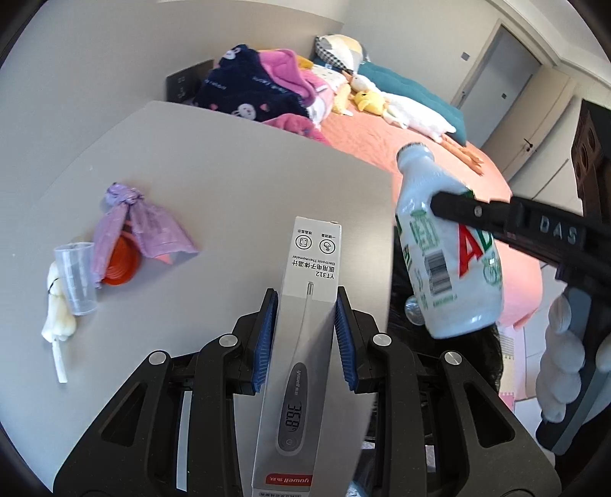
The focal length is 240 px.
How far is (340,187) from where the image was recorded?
12.25 inches

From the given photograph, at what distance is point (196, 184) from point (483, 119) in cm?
447.5

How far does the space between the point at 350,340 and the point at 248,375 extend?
3.9 cm

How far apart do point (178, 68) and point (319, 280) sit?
21.42 inches

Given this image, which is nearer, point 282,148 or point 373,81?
point 282,148

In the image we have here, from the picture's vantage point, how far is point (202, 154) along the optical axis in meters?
0.281

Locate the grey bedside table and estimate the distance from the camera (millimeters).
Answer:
(191,172), 259 millimeters

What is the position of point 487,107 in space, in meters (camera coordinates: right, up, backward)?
(3.031, 2.274, -2.562)

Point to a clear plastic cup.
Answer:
[76, 279]

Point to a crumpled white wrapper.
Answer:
(57, 317)

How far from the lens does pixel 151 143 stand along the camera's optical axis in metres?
0.270

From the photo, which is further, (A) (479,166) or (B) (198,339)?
(A) (479,166)

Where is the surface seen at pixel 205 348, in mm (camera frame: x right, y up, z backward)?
(-36, -37, -72)

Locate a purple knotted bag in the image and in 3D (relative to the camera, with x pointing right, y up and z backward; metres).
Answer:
(141, 226), at (-0.145, 0.015, -0.170)

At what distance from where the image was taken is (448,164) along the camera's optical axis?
1.154 m

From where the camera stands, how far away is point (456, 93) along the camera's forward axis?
196.9cm

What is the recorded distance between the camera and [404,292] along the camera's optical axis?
0.557 meters

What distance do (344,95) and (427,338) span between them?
1288mm

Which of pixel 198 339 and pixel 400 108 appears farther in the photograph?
pixel 400 108

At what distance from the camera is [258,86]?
0.424m

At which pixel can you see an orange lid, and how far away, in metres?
(122, 264), 0.154 metres

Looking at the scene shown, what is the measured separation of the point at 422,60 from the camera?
1808 millimetres

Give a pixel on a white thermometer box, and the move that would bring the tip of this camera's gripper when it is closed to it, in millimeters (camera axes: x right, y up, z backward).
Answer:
(309, 306), offset (2, 7, 27)
